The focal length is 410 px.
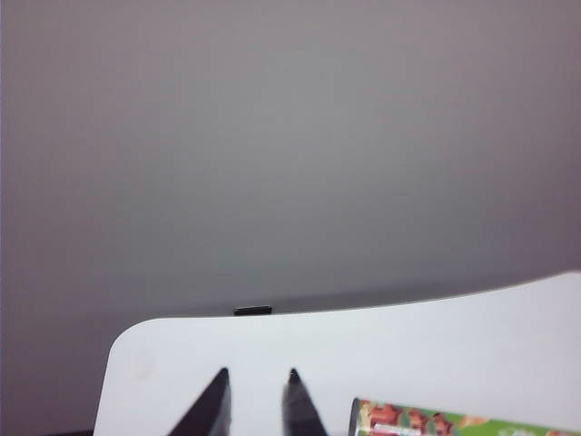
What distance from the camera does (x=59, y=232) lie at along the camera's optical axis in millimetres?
753

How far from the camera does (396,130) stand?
796mm

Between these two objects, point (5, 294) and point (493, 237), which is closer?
point (5, 294)

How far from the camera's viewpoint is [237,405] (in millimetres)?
409

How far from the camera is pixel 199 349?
472 millimetres

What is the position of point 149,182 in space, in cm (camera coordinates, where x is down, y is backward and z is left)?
(-6.6, -74.1, 26.7)

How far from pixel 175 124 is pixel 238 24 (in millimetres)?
191

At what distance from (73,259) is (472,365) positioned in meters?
0.705

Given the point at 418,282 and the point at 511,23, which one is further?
the point at 418,282

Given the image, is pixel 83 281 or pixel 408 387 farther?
pixel 83 281

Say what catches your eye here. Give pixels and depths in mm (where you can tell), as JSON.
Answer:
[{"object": "tub", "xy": [454, 422]}, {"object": "desk", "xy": [436, 345], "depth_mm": 497}]

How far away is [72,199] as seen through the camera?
0.727 metres

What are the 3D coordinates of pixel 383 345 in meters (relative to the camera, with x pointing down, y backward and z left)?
(0.150, -0.491, -0.101)

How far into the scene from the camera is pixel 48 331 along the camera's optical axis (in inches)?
33.61

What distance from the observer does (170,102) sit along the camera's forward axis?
26.78 inches

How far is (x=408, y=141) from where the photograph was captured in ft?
2.666

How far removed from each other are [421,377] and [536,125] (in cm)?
65.5

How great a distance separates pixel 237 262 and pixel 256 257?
0.041 meters
